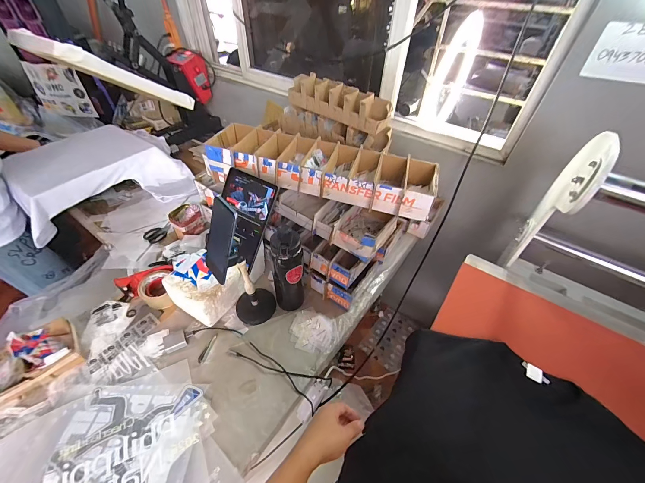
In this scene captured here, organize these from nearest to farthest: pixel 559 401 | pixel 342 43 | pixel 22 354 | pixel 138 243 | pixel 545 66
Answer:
pixel 559 401
pixel 22 354
pixel 545 66
pixel 138 243
pixel 342 43

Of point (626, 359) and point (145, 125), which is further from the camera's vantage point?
point (145, 125)

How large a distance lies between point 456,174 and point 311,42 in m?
1.829

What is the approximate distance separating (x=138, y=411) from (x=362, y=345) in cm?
119.0

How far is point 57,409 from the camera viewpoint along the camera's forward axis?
60.8cm

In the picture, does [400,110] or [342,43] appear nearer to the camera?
[400,110]

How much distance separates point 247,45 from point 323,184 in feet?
3.181

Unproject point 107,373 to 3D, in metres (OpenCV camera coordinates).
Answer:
(-0.529, 0.326, 0.685)

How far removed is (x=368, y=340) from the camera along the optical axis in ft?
5.267

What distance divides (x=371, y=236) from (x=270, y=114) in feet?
3.005

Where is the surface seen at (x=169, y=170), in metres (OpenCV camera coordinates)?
(-0.720, -0.332, 1.307)

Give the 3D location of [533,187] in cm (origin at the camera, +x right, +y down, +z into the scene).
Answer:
(67.5, -17.3, 88.7)

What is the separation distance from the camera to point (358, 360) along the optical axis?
61.09 inches

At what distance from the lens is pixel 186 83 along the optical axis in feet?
4.696

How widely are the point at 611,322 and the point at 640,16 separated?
682mm

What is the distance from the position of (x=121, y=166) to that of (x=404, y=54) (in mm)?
1226

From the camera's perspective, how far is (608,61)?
63.8cm

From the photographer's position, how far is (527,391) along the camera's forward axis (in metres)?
0.557

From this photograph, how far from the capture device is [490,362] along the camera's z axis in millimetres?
587

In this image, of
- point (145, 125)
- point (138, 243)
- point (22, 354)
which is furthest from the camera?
point (145, 125)

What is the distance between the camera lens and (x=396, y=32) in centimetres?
86.1

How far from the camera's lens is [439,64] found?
38.99 inches

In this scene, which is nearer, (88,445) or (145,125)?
(88,445)
